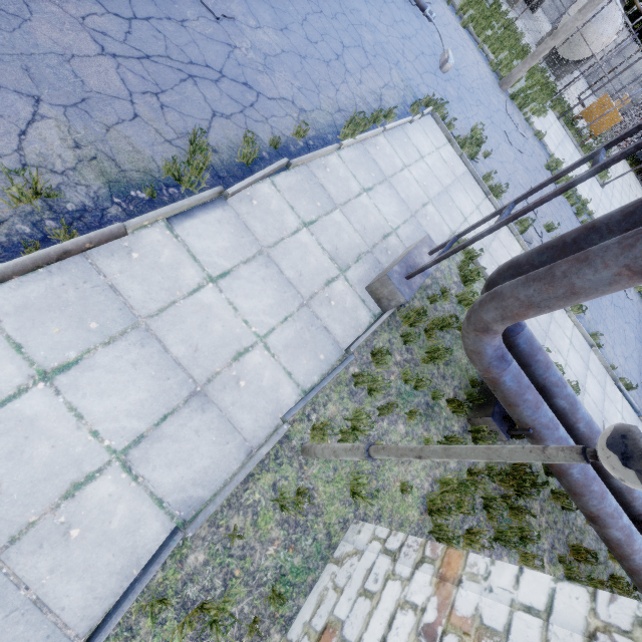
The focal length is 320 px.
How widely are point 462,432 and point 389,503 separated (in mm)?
2152

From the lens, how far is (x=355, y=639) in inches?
114

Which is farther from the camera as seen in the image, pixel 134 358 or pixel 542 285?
pixel 542 285

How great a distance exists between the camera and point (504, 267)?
17.4 feet

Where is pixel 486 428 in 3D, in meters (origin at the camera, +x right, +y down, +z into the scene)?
(2.99, 1.95, 5.81)

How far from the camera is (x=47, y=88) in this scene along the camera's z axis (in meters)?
3.90

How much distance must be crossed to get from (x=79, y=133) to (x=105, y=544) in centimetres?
455

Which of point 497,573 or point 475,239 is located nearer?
point 497,573

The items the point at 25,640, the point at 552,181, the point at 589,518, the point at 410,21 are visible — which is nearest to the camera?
the point at 25,640

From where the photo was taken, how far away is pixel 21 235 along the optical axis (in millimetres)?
3297

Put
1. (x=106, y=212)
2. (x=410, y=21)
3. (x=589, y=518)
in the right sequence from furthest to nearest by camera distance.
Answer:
(x=410, y=21), (x=589, y=518), (x=106, y=212)

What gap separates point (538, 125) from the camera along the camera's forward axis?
16.0 meters

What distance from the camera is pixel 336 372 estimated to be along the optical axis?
4.66 metres

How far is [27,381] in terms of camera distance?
117 inches

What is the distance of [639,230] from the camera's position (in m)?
3.38

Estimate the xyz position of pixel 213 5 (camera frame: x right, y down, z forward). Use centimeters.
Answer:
(-199, -582, 592)

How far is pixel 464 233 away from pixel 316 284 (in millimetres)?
2689

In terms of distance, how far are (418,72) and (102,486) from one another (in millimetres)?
12832

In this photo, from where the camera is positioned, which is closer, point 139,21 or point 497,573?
point 497,573

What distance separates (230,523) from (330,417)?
1.75 metres

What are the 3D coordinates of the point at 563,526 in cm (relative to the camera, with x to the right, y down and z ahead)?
(501, 424, 663)

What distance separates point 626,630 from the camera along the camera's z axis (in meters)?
1.89

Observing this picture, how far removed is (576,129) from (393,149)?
19.8 metres
